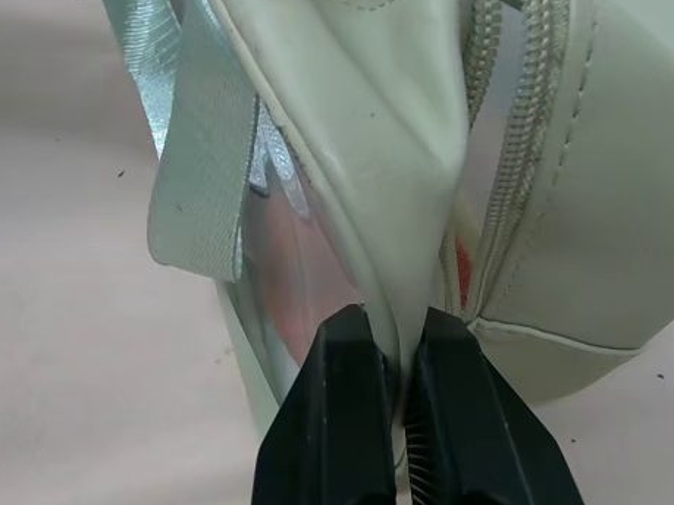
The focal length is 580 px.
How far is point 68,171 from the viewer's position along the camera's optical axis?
23.5cm

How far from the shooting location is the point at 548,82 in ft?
0.258

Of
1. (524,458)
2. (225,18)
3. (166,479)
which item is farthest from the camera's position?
(166,479)

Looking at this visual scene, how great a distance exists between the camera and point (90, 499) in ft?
0.557

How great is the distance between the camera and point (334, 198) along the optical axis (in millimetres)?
73

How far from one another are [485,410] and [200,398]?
14.1cm

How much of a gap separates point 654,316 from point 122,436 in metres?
0.153

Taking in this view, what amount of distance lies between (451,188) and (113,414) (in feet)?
0.498

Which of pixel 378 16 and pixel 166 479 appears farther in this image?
pixel 166 479

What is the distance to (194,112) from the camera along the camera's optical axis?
0.450 feet

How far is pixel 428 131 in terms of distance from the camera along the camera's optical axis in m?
0.077

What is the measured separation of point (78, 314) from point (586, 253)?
0.171 meters

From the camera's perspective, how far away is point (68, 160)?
0.780 ft

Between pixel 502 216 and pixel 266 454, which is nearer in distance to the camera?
pixel 266 454

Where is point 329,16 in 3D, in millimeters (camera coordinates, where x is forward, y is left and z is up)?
(87, 1, 35)

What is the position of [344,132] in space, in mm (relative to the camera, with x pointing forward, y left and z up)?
(75, -1, 15)

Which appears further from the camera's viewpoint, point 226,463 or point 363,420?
point 226,463

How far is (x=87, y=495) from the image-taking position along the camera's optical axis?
0.559 feet

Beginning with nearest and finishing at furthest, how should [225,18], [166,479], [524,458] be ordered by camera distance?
[524,458], [225,18], [166,479]

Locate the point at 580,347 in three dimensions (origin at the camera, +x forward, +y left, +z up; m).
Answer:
(0.117, -0.049, -0.019)

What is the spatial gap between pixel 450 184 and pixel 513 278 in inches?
1.24

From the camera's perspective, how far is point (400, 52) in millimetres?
81
